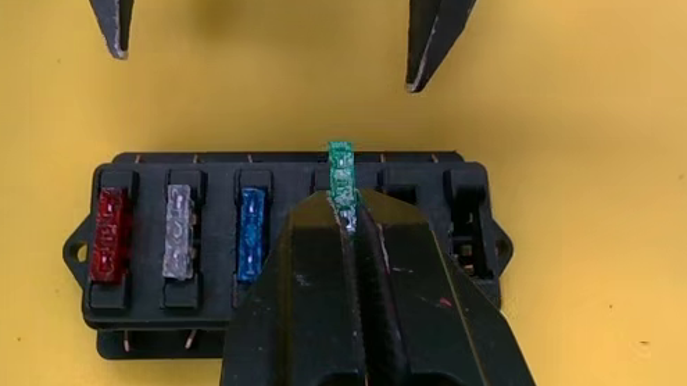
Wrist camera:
**Question:** Figure out the length of the red fuse located at 108,261.
**Answer:** I make the red fuse located at 108,261 about 0.8 inches.

**Question:** what depth is the red fuse located at 108,261 at
**Answer:** 4.4 inches or so.

**Question:** How far away does the blue fuse located at 250,240 sit from the point where this was shot?
**Answer:** Approximately 4.4 inches.

**Question:** How far is the green fuse located at 343,192 from me, looking through this camera?
**Answer:** Its depth is about 3.8 inches.

